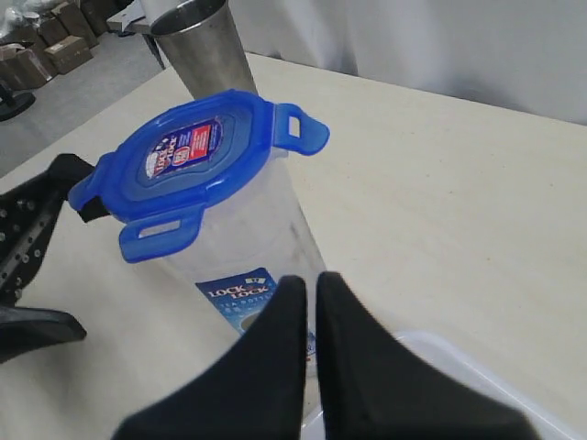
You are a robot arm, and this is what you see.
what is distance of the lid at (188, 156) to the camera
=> 20.5 cm
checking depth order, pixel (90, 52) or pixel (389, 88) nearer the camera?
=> Pixel (389, 88)
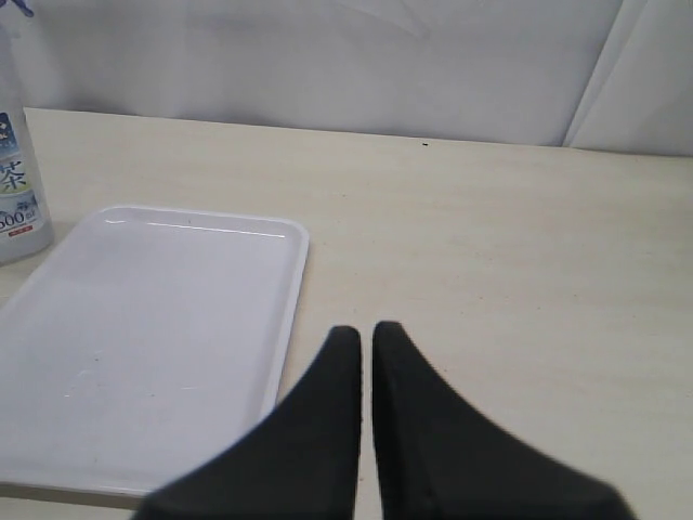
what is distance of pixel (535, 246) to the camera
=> 49.6 cm
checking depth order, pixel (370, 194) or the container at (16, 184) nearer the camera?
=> The container at (16, 184)
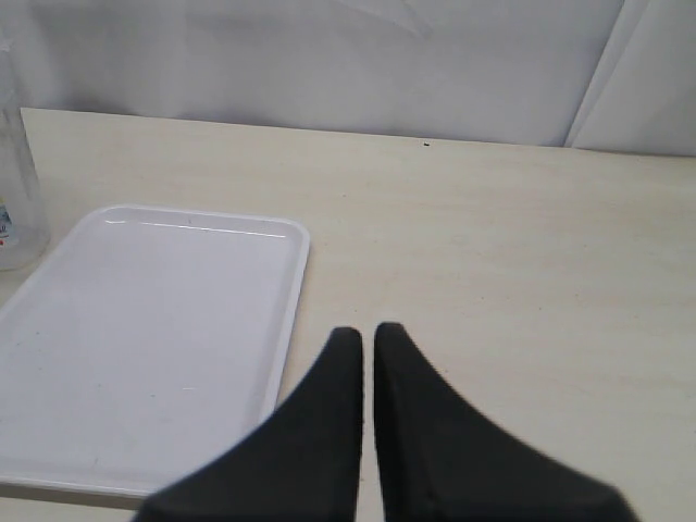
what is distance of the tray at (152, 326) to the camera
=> 37.2 cm
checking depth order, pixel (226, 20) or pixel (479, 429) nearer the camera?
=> Pixel (479, 429)
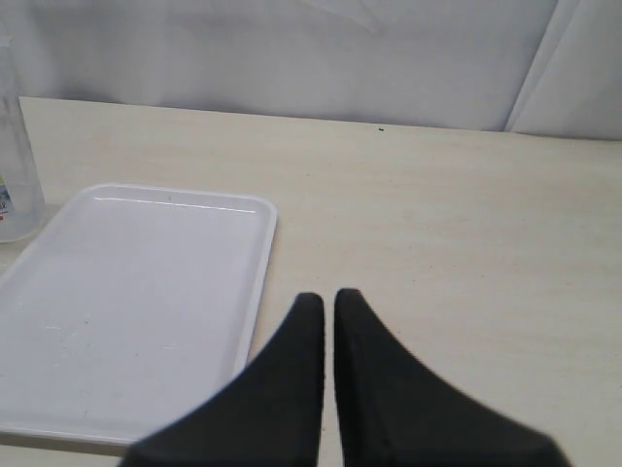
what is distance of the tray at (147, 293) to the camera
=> 37.3 cm
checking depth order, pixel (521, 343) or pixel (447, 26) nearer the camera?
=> Pixel (521, 343)
